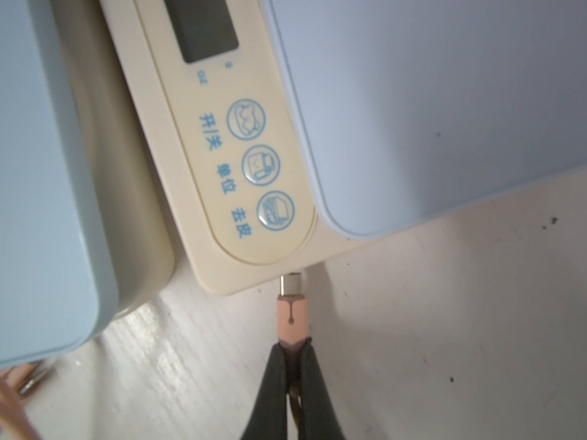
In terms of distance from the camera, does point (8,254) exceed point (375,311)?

no

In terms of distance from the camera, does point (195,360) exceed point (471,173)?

yes

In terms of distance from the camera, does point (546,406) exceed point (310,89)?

yes

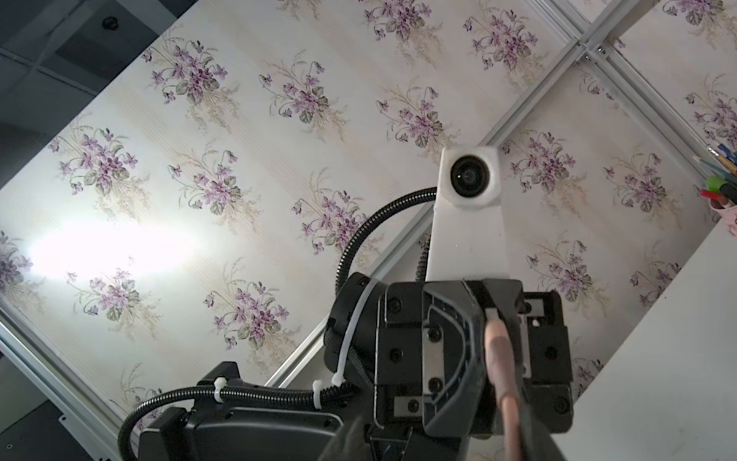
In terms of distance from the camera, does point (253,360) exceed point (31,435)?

no

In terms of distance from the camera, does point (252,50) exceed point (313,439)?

yes

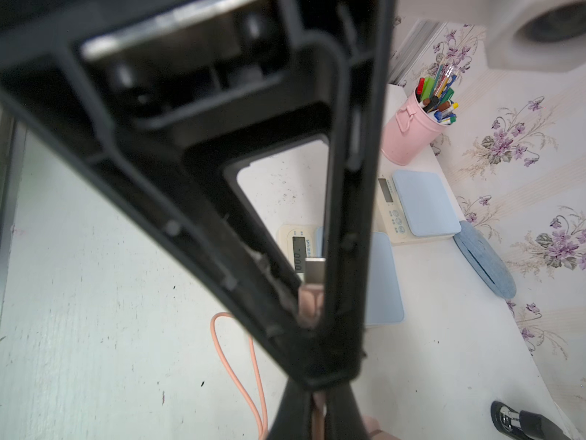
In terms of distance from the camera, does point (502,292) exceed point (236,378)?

yes

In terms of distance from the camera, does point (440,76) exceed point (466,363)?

yes

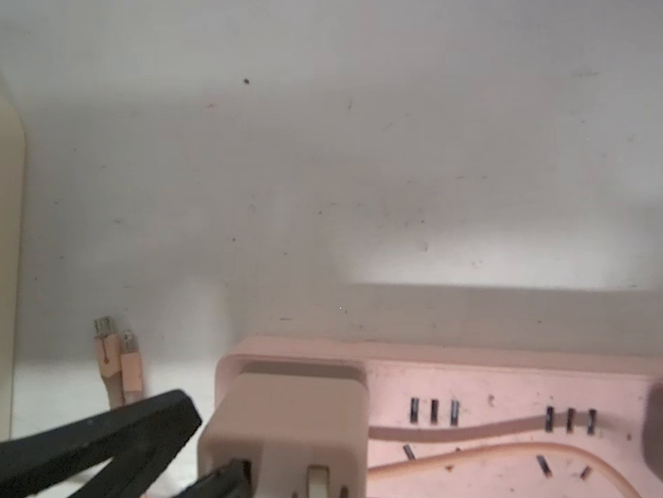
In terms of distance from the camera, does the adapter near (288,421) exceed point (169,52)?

no

